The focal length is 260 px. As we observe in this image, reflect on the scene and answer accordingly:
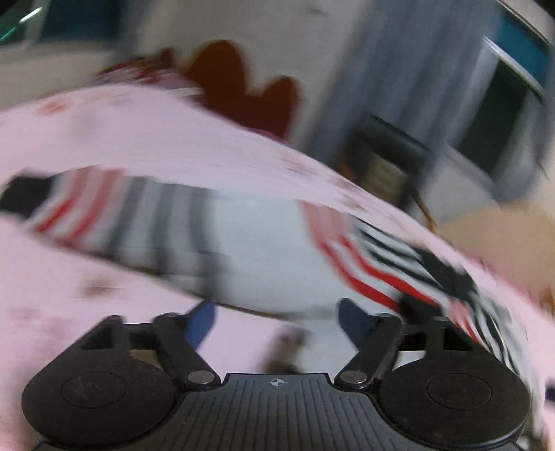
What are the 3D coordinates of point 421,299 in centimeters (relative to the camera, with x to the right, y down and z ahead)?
(17.8, 7.2, 28.3)

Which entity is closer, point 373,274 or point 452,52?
point 373,274

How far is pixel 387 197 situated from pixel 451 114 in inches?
27.28

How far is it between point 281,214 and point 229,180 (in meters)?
0.085

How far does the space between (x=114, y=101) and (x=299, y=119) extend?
52.62 inches

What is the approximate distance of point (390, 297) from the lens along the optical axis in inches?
10.38

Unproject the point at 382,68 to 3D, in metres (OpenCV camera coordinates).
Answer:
(0.600, -1.007, 1.169)

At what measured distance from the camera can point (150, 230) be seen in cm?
20.2

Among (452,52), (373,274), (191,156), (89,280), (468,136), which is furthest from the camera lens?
(468,136)

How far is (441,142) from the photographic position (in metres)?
1.248

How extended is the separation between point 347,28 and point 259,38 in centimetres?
58.2

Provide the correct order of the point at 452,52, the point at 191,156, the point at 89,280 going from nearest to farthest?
the point at 89,280
the point at 191,156
the point at 452,52

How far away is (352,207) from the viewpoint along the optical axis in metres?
0.417

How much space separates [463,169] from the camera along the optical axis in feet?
4.533

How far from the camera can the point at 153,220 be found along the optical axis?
0.214 meters

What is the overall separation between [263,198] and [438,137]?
146.2cm

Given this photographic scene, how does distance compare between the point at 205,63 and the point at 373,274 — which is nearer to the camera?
the point at 373,274

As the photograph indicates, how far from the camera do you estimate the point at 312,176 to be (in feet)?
1.500

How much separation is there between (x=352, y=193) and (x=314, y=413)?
449mm

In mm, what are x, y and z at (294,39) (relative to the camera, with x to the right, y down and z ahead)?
(96, -1309, 1293)

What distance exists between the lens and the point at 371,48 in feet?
3.706

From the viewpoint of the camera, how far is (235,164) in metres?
0.370

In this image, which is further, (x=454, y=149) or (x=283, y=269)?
(x=454, y=149)
